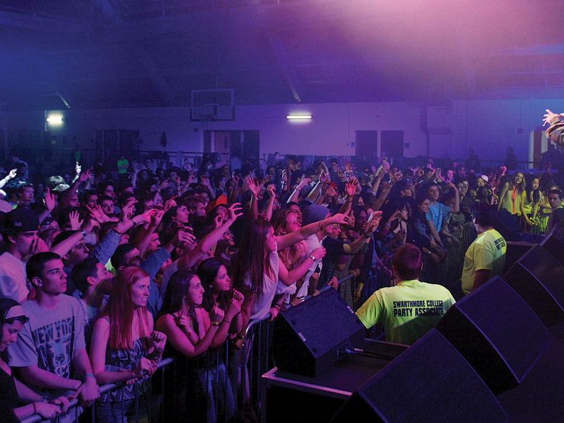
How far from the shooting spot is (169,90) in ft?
79.1

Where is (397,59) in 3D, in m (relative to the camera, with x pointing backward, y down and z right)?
(-19.42, -4.93, 3.76)

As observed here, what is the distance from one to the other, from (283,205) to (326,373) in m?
6.20

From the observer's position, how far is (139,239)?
5162 mm

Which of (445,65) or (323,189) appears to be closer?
(323,189)

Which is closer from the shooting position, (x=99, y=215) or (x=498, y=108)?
(x=99, y=215)

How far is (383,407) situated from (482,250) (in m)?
3.19

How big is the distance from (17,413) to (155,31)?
20.5 metres

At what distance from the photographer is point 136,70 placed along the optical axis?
24.1m

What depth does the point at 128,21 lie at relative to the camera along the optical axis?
22.4m

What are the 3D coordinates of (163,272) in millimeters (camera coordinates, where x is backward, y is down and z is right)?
(-4703, 469, -902)

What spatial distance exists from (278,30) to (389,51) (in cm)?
370

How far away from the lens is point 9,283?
378 centimetres

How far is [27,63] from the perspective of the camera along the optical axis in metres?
26.1

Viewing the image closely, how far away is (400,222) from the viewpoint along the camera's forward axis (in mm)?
6846

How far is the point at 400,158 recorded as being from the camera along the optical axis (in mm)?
17546

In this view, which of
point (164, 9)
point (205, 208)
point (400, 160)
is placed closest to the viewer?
point (205, 208)

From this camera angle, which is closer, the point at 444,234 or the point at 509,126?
the point at 444,234

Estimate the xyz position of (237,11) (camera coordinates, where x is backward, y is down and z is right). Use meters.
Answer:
(-19.72, -6.46, -1.43)

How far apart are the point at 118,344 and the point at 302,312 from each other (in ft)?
3.56

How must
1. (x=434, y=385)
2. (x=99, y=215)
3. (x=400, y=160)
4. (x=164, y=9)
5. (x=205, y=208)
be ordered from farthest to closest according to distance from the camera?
(x=164, y=9), (x=400, y=160), (x=205, y=208), (x=99, y=215), (x=434, y=385)

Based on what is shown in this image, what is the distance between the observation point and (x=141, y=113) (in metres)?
25.7

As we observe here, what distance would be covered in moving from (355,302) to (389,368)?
10.8 feet
